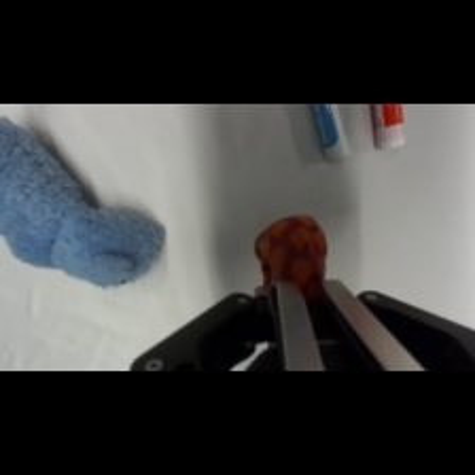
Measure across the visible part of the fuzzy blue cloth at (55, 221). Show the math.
Actual size: about 6.5 cm
Edges: (27, 262), (79, 187)
Apparent size = sqrt((79 - 27)^2 + (262 - 187)^2) = 91 px
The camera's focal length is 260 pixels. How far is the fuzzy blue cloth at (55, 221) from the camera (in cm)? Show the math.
Distance = focal length * actual size / apparent size = 260 * 6.5 / 91 = 18.6 cm
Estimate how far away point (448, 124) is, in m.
0.20
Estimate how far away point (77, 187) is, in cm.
19.8
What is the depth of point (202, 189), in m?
0.22
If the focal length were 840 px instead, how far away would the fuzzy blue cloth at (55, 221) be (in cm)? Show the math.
Distance = focal length * actual size / apparent size = 840 * 6.5 / 91 = 60.0 cm
